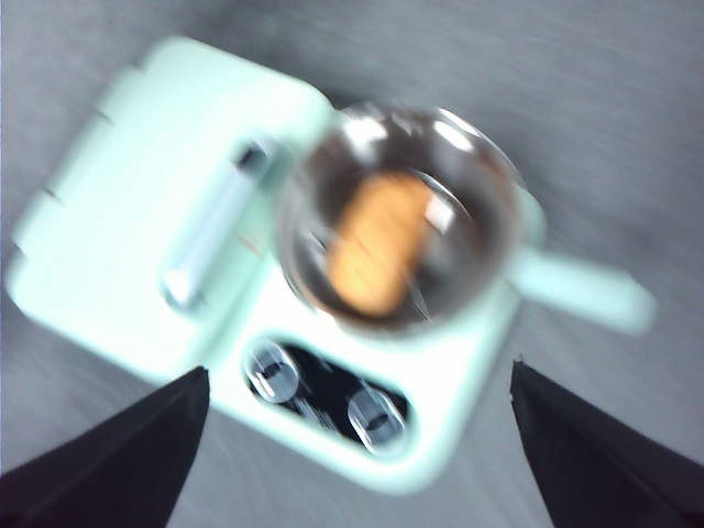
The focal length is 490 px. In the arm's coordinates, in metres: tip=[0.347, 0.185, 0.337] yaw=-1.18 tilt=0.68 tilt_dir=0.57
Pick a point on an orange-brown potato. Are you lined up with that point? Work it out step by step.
Orange-brown potato: pixel (377, 242)
Going straight down, the gripper lands at: (407, 404)
Gap right in the image ≈ -0.013 m
Gap up in the image ≈ 0.093 m
Image right, in the arm's axes = (cos(yaw), sin(yaw)) = (cos(-1.18), sin(-1.18)) = (0.381, -0.925)
Image up, in the arm's axes = (-sin(yaw), cos(yaw)) = (0.925, 0.381)
Move = gap right * image right + gap up * image up = -0.013 * (0.381, -0.925) + 0.093 * (0.925, 0.381) = (0.081, 0.047) m
New position = tip + move = (0.347, 0.185) + (0.081, 0.047) = (0.428, 0.232) m
Distance to move = sqrt(0.081^2 + 0.047^2) = 0.094 m
Lined up (within 0.02 m)? 0.094 >= 0.02, so no
